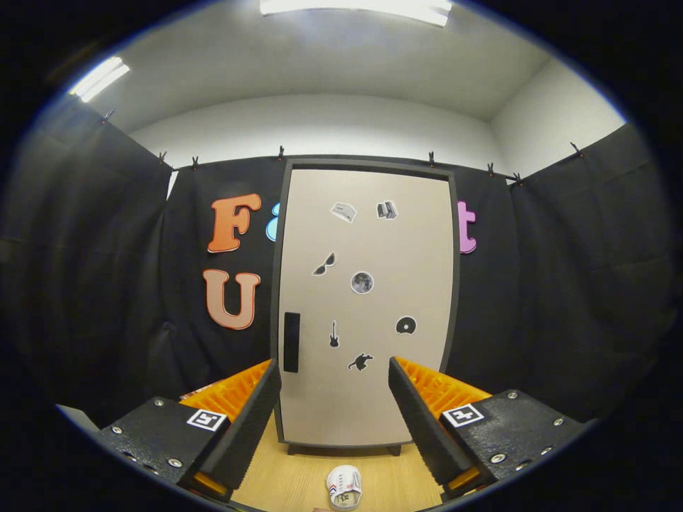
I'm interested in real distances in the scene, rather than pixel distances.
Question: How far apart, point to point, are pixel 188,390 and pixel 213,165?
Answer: 133.7 cm

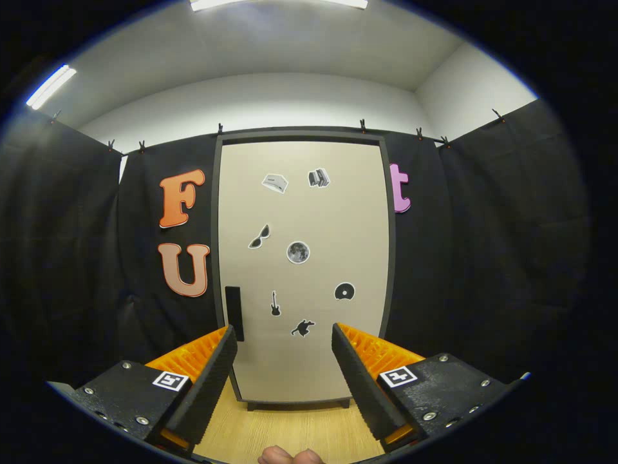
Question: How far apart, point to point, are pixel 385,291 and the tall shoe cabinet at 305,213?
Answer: 26.2 cm

